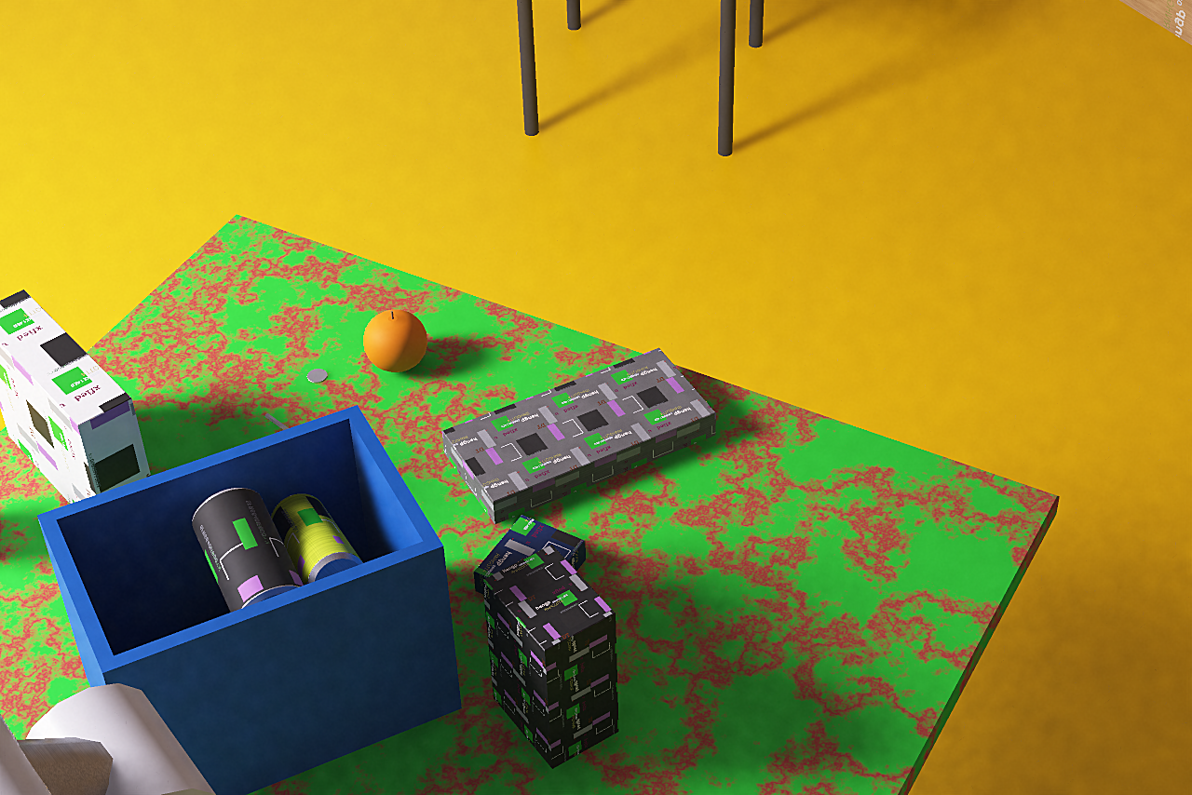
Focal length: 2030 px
The camera sees the can at (312, 538) at a depth of 6ft.
The camera sees the box at (64, 406) at a depth of 6ft.
The camera sees the surface at (724, 128) at a depth of 13ft.
The camera sees the surface at (984, 44) at a depth of 14ft.
The camera sees the surface at (209, 759) at a depth of 6ft.
The camera sees the surface at (172, 703) at a depth of 6ft.
The camera sees the surface at (1104, 384) at a depth of 11ft.
A straight line from the can at (312, 538) to the box at (64, 406) would be 1ft long.
